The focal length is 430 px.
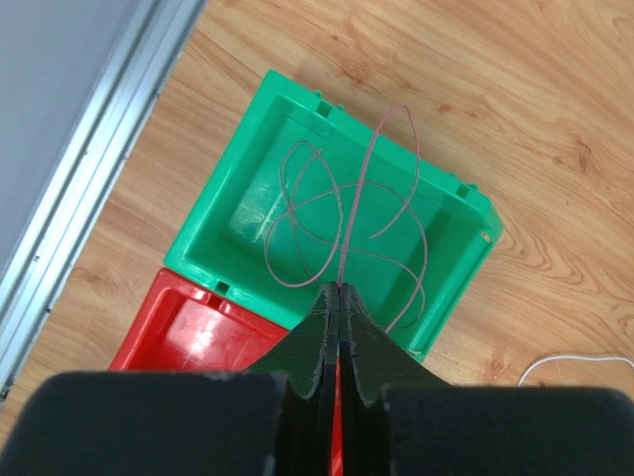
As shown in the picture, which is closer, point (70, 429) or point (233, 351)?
point (70, 429)

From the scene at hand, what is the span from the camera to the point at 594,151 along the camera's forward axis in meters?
0.311

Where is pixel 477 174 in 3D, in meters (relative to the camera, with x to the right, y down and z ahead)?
(0.120, -0.047, 0.313)

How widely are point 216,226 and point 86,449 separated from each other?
0.244 meters

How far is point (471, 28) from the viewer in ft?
0.975

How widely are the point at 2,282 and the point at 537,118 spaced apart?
43.8cm

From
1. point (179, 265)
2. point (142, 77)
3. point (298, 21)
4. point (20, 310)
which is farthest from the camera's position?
point (20, 310)

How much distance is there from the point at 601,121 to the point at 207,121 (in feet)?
0.953

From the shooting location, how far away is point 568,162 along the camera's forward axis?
1.025 ft

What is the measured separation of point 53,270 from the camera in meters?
0.339

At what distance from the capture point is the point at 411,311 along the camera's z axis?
0.990ft

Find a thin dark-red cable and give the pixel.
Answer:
[364, 178]

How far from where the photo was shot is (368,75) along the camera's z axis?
30.1cm

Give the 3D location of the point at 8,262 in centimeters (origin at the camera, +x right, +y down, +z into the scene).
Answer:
(-24.8, 2.0, 35.8)

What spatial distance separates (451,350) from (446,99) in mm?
191

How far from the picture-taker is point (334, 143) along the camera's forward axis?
288 millimetres

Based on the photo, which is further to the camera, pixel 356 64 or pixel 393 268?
pixel 393 268

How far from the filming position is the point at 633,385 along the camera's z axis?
1.119ft
